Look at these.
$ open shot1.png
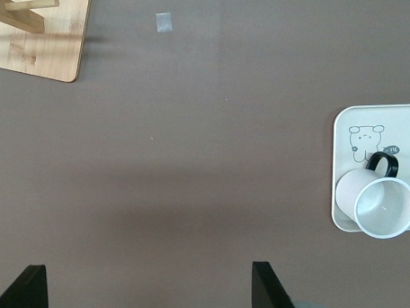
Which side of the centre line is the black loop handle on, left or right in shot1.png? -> Right.
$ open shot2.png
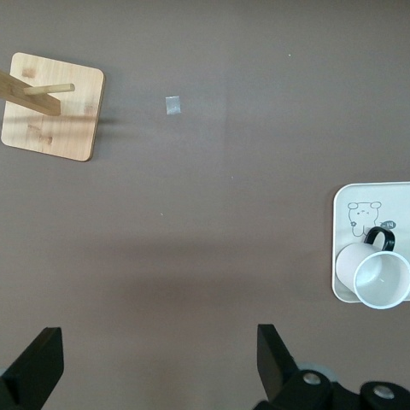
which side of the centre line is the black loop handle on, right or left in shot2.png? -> Right.
